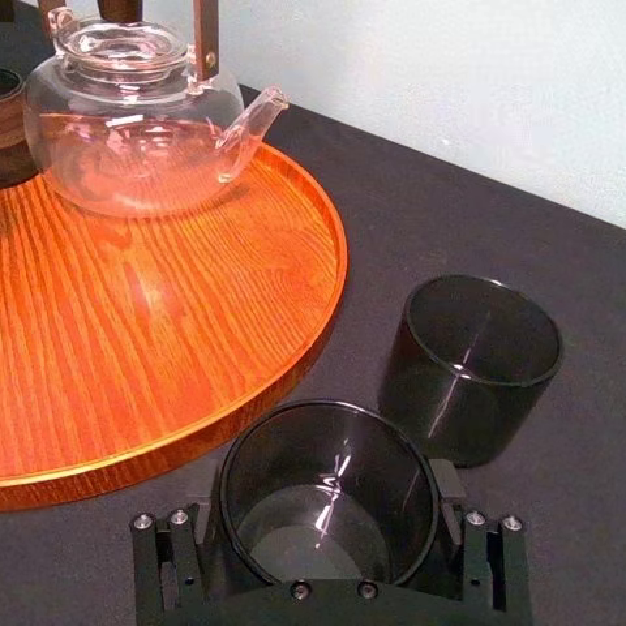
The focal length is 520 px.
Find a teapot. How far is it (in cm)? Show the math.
Location: (138, 129)
Edges: (36, 69), (234, 178)
Size in the image = √((234 − 36)² + (178 − 69)²) = 226 px
True size ≈ 13.7 cm
Distance from the camera = focal length × true size ÷ size in the image = 520 × 13.7 ÷ 226 = 31.5 cm
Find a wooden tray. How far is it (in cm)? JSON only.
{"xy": [110, 346], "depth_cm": 25.9}
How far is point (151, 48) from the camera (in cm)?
30.2
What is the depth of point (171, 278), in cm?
30.1
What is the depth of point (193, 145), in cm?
31.3
